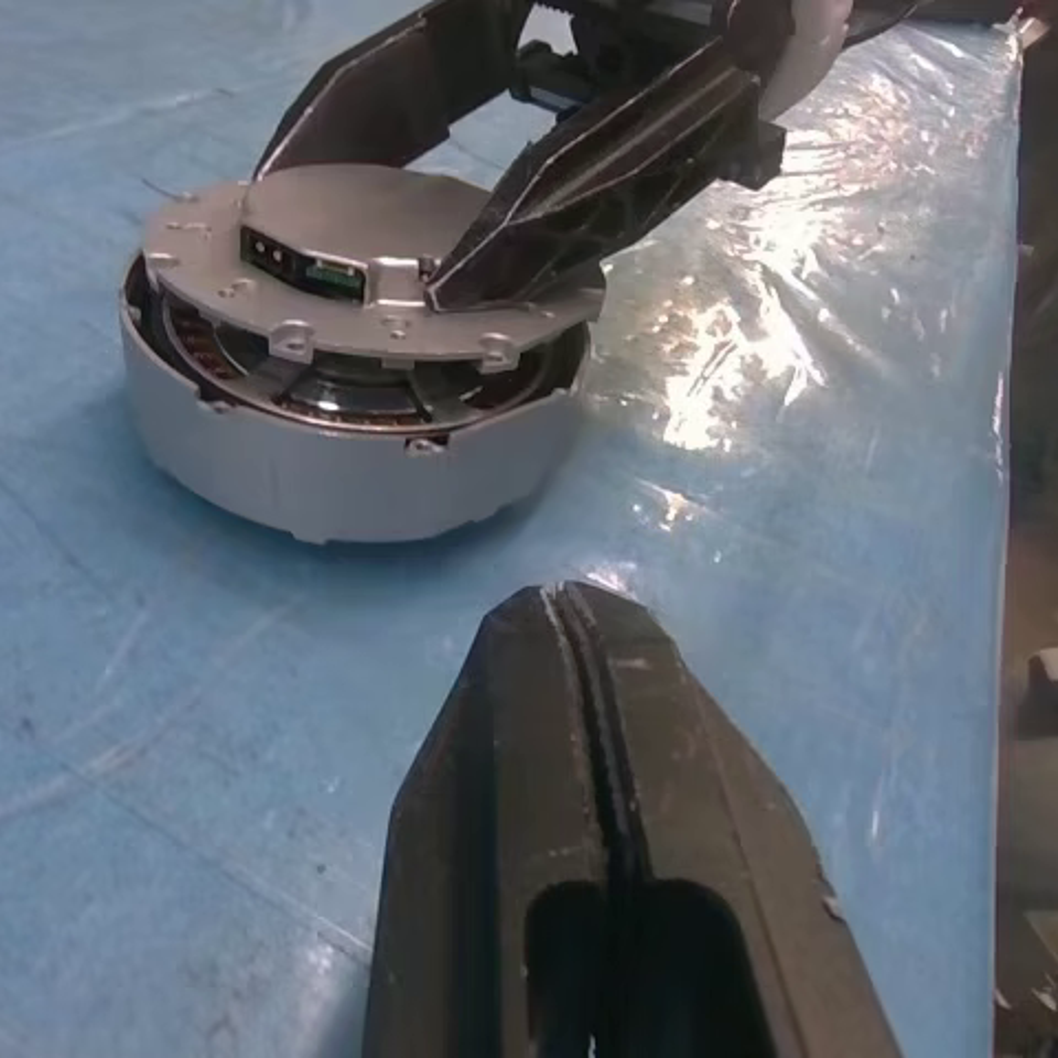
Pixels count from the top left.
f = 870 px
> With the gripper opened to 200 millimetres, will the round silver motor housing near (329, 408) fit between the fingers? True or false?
true
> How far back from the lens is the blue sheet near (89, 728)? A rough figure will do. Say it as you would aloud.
one hundred thirty-two millimetres
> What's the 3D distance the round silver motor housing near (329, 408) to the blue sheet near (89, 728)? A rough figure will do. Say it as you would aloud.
sixty-three millimetres
